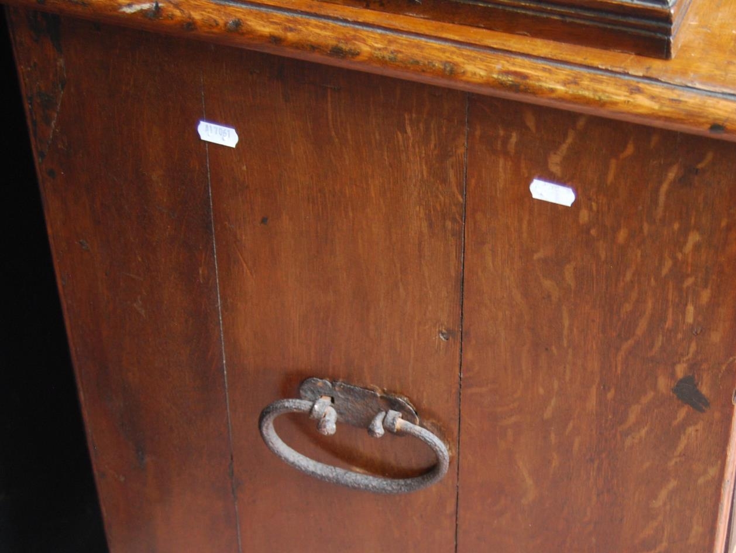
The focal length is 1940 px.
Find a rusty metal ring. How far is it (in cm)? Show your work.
Location: (353, 475)
Opposite edges: (258, 428), (446, 470)
Size in pixels = sqrt((446 - 258)^2 + (470 - 428)^2) = 193 px
True size ≈ 13.4 cm
Depth = focal length * true size / size in pixels = 1940 * 13.4 / 193 = 134.7 cm
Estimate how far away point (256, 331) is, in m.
1.34
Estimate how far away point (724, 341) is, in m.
1.22
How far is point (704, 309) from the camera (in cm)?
121.0
